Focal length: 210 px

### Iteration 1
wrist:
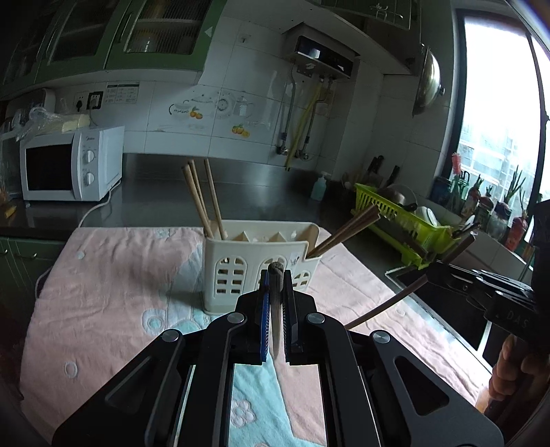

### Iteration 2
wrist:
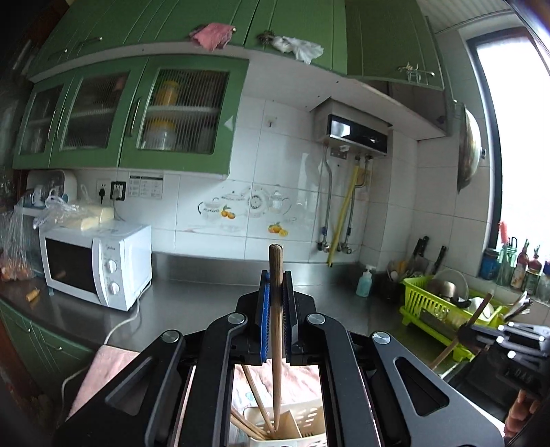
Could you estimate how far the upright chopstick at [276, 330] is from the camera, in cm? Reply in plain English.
The upright chopstick at [276, 330] has a depth from the camera of 10.9 cm.

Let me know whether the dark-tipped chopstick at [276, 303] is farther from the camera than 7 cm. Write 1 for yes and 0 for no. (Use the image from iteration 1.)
1

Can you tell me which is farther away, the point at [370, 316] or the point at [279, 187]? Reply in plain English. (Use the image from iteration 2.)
For the point at [370, 316] versus the point at [279, 187], the deeper object is the point at [279, 187].

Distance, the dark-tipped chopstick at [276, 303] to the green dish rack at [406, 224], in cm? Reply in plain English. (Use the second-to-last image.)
Going straight from the dark-tipped chopstick at [276, 303] to the green dish rack at [406, 224] covers 73.6 cm.

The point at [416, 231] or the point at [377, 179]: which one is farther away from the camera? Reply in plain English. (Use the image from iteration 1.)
Between the point at [416, 231] and the point at [377, 179], the one lying at greater depth is the point at [377, 179].

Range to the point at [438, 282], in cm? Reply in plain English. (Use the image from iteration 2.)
Along the camera's viewing axis, the point at [438, 282] is 64.8 cm out.

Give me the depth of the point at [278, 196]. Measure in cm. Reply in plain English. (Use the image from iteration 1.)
Seen from the camera, the point at [278, 196] lies at a depth of 105.6 cm.

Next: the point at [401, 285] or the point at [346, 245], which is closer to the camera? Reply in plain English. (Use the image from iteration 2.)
Weighing the point at [401, 285] against the point at [346, 245] for camera distance, the nearer is the point at [401, 285].

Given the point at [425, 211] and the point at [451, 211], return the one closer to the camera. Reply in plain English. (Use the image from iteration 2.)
Of the point at [425, 211] and the point at [451, 211], the one in front from the camera's view is the point at [451, 211].

